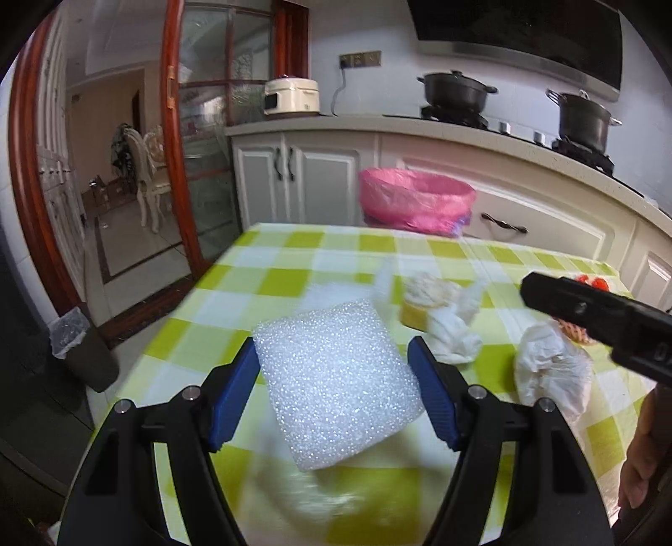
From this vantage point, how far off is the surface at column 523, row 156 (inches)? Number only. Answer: 16.0
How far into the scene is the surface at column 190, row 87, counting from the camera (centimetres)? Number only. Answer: 85.3
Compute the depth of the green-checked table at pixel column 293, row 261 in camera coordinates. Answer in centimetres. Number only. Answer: 34.9
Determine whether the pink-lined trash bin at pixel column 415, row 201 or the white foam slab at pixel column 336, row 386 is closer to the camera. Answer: white foam slab
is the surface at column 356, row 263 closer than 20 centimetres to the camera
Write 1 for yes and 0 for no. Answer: 0
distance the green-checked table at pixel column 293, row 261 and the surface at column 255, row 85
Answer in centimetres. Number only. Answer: 139.6
